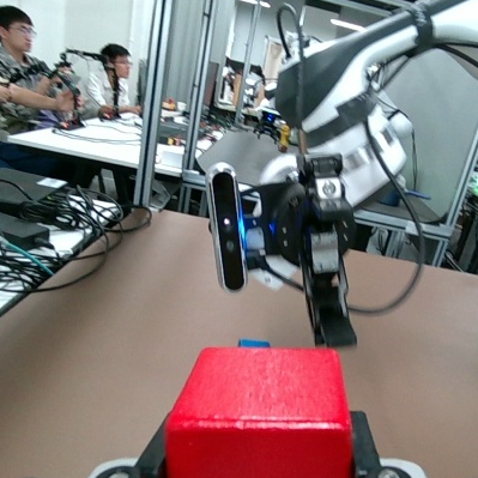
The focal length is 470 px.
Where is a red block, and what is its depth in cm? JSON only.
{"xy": [258, 423], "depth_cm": 11.5}
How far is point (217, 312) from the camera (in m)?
0.925
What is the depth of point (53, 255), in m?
1.002
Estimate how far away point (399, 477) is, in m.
0.114
